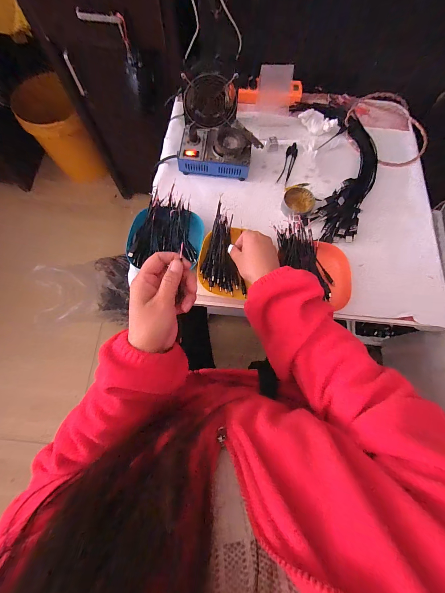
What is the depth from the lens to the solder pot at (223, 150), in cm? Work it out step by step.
Edges: (181, 142), (260, 142)
Actual size across the line of sight ≈ 16.9 cm
Size in pixels = 260 - 181 = 79 px
Focal length ≈ 250 px
Depth = focal length · actual size / size in pixels = 250 · 16.9 / 79 = 53.5 cm
